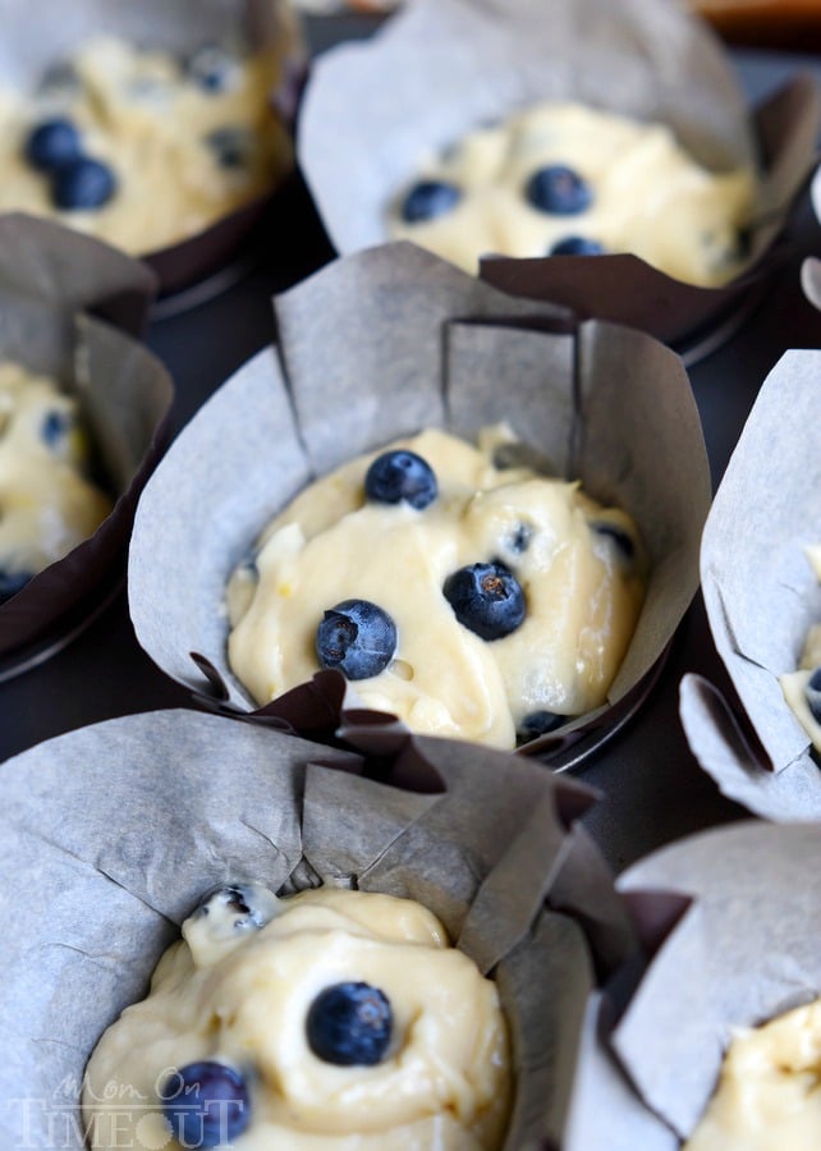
The image puts pixel (420, 698) at a depth of 29.5 centimeters.
The creamy batter dollop at (414, 583) lies at a distance from the parchment paper liner at (395, 388) of about 4.4 centimeters.
From the lens, the blueberry at (349, 1025) is about 26.3 centimeters away.
The z-distance from the camera to pixel (615, 10) is 37.8 centimeters.
The creamy batter dollop at (414, 583) sits 30.4 centimeters from the camera.
The image puts the parchment paper liner at (395, 388) at a depth of 33.3 centimeters.
The range from the camera to pixel (211, 562) is 31.7 centimeters.
